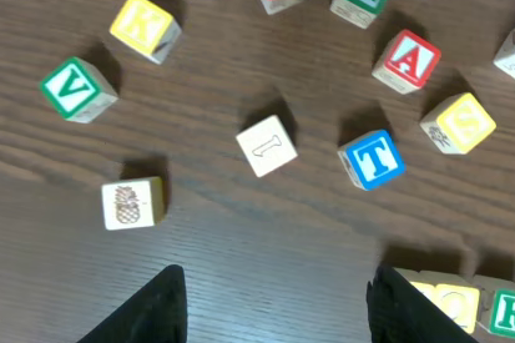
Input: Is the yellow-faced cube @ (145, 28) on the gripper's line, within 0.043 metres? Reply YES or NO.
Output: NO.
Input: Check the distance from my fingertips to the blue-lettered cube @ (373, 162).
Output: 0.179 metres.
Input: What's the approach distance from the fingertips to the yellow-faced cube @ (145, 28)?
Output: 0.193 metres.
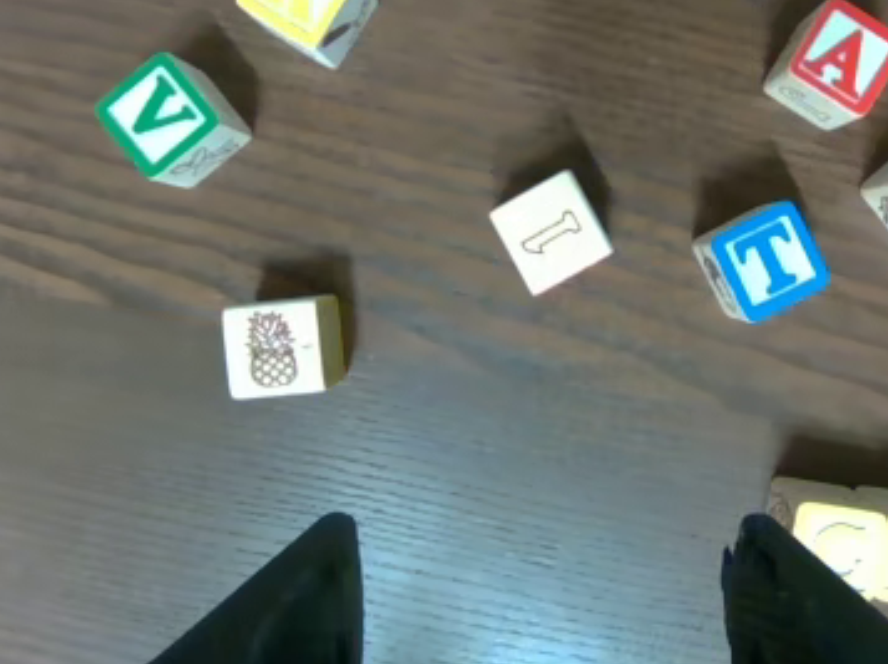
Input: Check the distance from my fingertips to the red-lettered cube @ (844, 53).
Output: 0.216 metres.
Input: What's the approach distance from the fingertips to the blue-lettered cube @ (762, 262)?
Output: 0.163 metres.
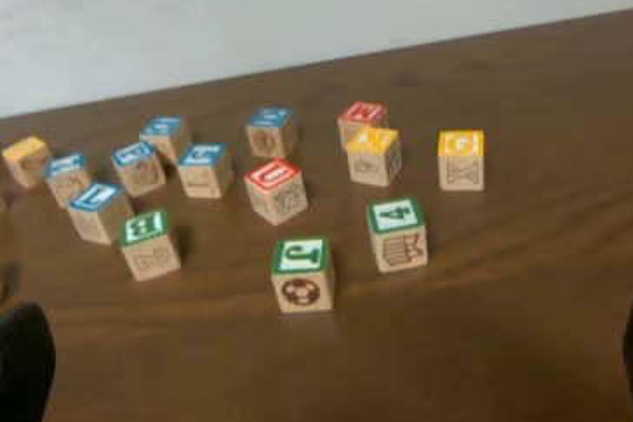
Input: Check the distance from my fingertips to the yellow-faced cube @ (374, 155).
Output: 0.305 metres.
